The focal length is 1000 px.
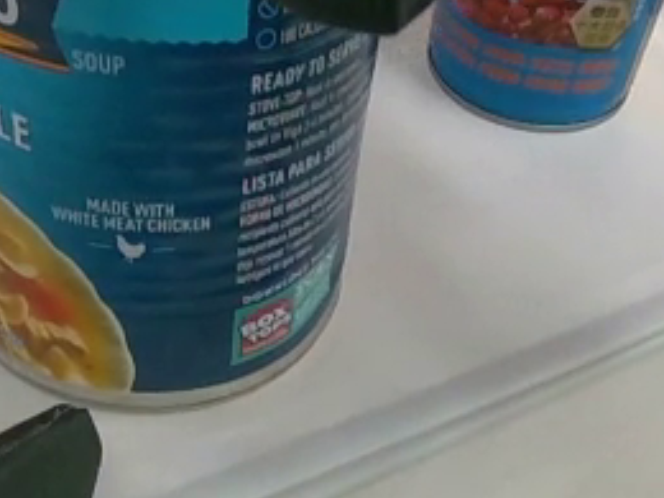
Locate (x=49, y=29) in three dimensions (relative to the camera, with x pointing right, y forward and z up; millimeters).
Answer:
(-39, 144, 31)

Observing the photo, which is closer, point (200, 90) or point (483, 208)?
point (200, 90)

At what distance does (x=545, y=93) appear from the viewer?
0.281 m

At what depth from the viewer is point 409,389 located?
0.208 metres

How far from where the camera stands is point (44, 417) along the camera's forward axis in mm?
144

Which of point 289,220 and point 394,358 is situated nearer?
point 289,220

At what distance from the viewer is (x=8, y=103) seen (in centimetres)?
15.6

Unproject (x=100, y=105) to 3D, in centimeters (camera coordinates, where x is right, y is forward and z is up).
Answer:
(-3.4, 15.2, 2.1)

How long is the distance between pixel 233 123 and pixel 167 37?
19mm

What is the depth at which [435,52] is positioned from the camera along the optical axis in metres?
0.299

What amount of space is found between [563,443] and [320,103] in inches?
4.97

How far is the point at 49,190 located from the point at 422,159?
0.129m

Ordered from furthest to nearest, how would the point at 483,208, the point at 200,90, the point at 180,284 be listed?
the point at 483,208 → the point at 180,284 → the point at 200,90

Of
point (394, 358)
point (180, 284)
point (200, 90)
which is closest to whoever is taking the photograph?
point (200, 90)

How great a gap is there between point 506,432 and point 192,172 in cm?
10.4

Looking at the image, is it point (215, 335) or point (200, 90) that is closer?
point (200, 90)

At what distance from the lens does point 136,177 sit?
0.527 feet

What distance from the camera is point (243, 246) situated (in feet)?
0.578

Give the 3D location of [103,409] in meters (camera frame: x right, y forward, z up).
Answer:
(-0.043, 0.192, -0.031)

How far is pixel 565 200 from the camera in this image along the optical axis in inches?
10.46

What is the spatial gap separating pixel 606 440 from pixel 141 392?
0.136 metres

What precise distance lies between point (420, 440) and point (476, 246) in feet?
0.200

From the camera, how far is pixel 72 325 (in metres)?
0.183
